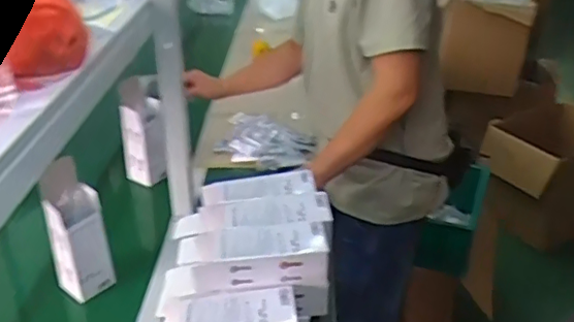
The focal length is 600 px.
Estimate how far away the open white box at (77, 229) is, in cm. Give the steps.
Edges: (59, 157), (90, 298)
Real size ≈ 24.8 cm
Size in the image = √((90 - 59)² + (298 - 157)²) = 144 px
Depth = focal length · real size / size in the image = 600 · 24.8 / 144 = 103.3 cm
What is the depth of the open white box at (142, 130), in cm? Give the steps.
Edges: (137, 76), (147, 186)
Real size ≈ 24.7 cm
Size in the image = √((147 - 137)² + (186 - 76)²) = 110 px
Depth = focal length · real size / size in the image = 600 · 24.7 / 110 = 134.7 cm
